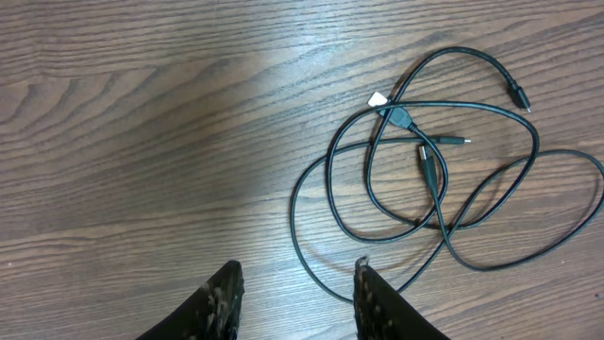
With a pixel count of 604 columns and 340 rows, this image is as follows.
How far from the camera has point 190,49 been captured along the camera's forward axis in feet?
0.781

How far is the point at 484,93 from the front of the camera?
278 mm

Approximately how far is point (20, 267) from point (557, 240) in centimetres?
54.1

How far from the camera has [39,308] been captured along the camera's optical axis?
285 millimetres

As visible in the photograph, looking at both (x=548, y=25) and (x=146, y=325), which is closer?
(x=548, y=25)

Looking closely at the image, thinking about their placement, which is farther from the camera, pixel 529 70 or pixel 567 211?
pixel 567 211

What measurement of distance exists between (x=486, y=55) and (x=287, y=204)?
215mm

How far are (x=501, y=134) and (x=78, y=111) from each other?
0.372 m

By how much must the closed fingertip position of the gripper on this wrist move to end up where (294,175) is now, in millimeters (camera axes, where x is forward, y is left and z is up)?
(183, 6, 30)

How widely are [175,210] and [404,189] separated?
21.4cm

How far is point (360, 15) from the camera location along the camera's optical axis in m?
0.246

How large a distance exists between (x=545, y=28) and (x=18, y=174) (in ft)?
1.528

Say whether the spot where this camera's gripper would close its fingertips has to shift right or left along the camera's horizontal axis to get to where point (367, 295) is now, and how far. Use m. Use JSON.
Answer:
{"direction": "right", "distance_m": 0.017}

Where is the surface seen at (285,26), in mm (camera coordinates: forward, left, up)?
(242, 14, 114)

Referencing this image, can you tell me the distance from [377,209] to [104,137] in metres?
0.249

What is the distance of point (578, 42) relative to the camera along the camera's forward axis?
27.4 cm

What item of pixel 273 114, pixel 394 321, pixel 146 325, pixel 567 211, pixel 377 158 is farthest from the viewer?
pixel 567 211

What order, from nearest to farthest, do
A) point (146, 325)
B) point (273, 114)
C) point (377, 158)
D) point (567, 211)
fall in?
1. point (273, 114)
2. point (377, 158)
3. point (146, 325)
4. point (567, 211)

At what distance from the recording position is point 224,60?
0.243 metres

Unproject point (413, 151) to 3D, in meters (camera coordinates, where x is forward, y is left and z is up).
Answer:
(0.286, -0.104, 0.018)

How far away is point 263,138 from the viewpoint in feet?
0.870

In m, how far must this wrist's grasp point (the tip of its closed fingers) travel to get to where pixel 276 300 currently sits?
0.243

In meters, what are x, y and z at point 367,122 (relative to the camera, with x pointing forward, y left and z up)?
(0.272, -0.057, 0.043)

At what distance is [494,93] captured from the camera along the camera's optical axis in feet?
0.915

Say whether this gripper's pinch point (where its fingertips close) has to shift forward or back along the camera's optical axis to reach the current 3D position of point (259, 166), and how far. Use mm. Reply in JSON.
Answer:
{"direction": "forward", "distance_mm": 177}

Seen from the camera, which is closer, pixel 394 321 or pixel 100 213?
pixel 394 321

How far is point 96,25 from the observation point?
226 mm
